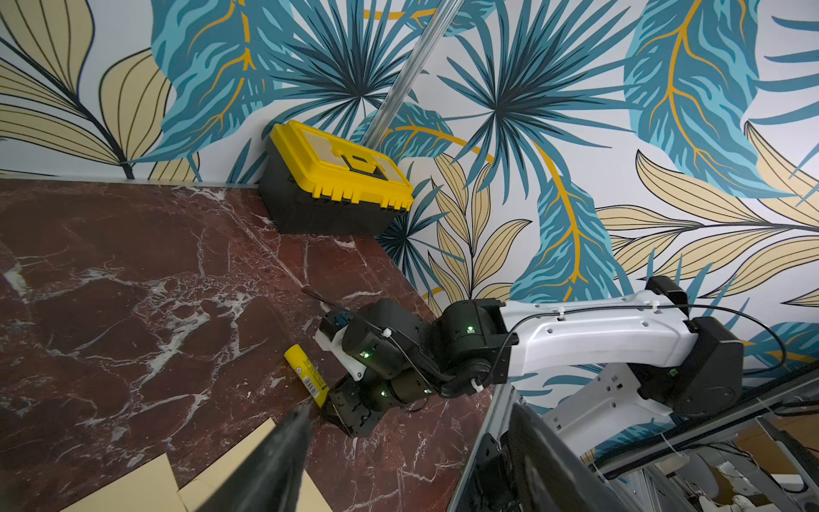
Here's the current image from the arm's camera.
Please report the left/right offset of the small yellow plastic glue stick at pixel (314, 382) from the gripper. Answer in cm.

left: 14.3 cm

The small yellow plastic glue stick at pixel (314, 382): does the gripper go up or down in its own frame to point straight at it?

down

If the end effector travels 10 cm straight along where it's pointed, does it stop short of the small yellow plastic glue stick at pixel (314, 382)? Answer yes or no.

yes

